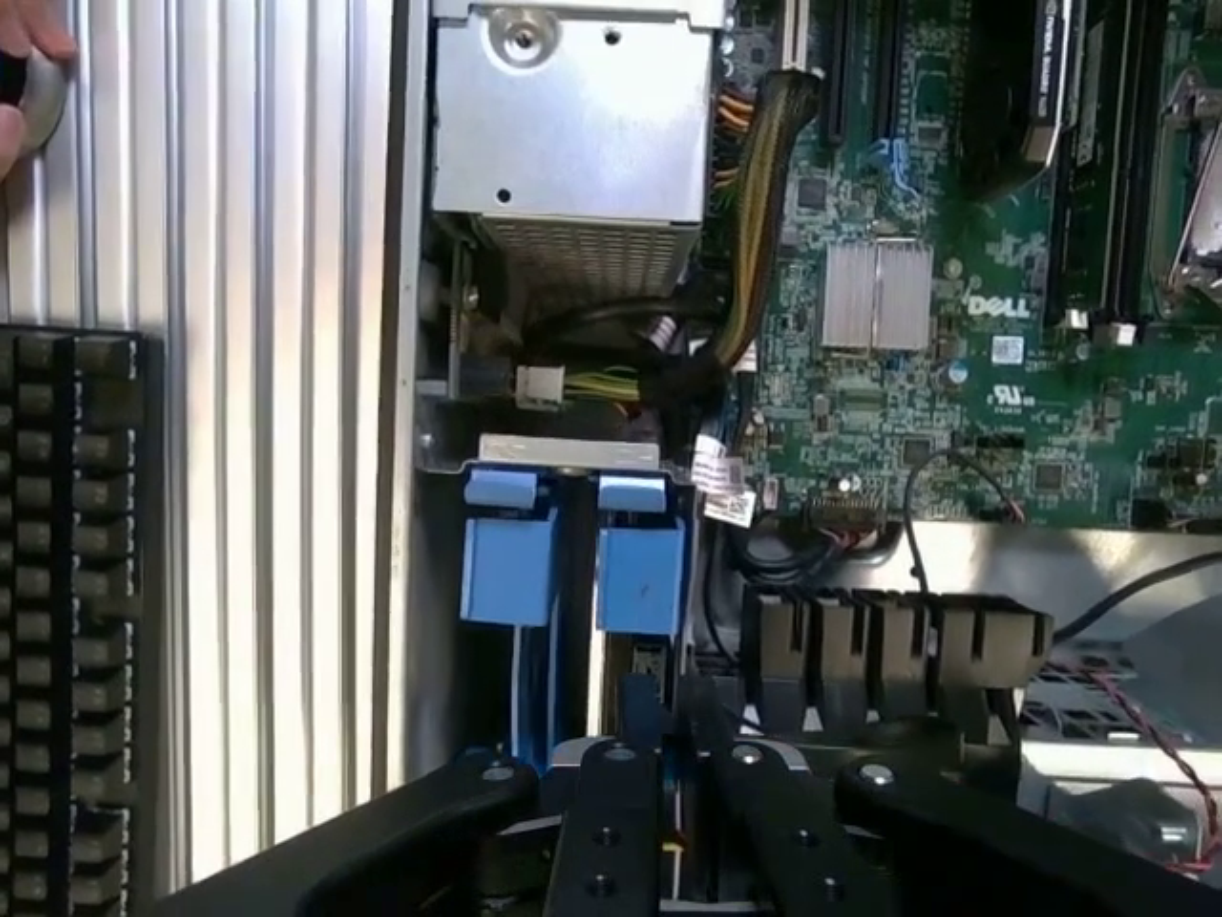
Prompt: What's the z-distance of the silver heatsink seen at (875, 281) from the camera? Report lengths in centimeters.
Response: 31.1 cm

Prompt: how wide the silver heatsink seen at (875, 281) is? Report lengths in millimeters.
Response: 44 mm

